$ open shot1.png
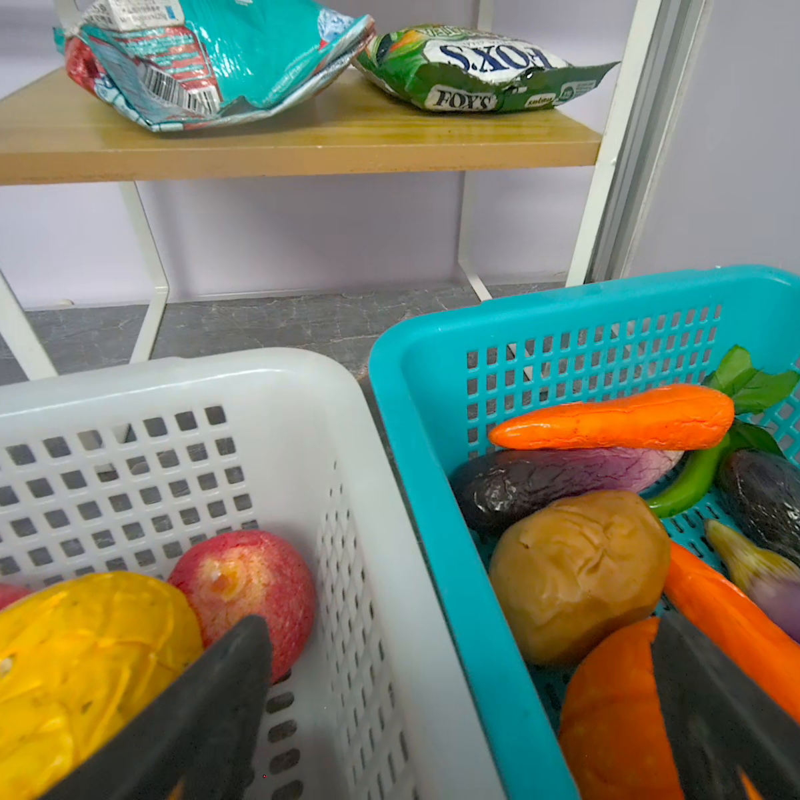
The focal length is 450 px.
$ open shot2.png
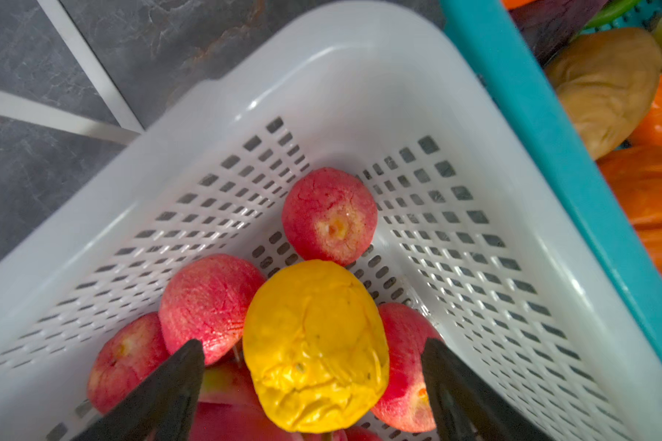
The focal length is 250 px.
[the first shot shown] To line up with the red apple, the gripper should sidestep left.
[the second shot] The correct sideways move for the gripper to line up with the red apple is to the left.
